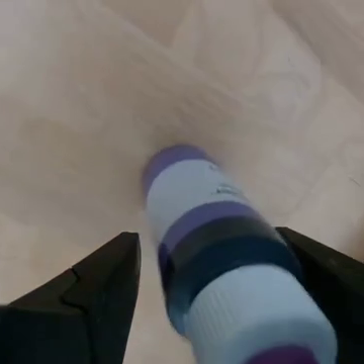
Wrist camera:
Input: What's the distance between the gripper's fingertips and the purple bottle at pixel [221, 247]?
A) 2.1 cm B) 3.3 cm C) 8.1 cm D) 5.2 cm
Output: B) 3.3 cm
